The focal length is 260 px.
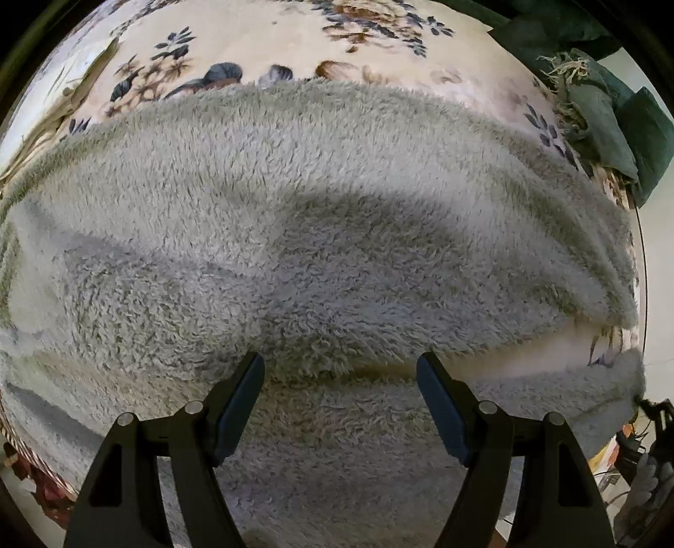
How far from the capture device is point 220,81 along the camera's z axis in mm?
179

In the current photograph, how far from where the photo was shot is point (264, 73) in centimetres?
18.2

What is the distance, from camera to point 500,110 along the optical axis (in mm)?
209

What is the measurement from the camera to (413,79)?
0.196 m

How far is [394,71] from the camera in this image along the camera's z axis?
194 millimetres

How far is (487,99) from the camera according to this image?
20.7 cm
